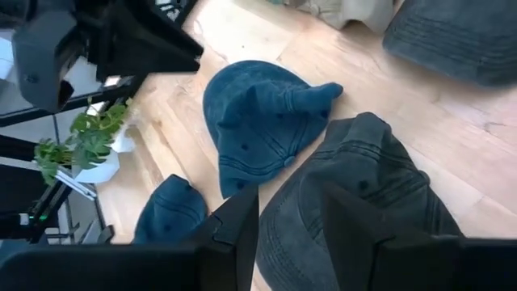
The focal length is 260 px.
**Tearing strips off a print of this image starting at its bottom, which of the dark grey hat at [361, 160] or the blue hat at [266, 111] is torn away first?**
The dark grey hat.

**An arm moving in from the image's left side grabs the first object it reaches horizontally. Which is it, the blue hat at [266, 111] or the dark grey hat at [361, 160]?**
The blue hat.

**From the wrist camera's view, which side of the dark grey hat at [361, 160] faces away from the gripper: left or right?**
Right.

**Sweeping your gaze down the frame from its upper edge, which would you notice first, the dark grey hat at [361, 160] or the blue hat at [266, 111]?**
The blue hat.

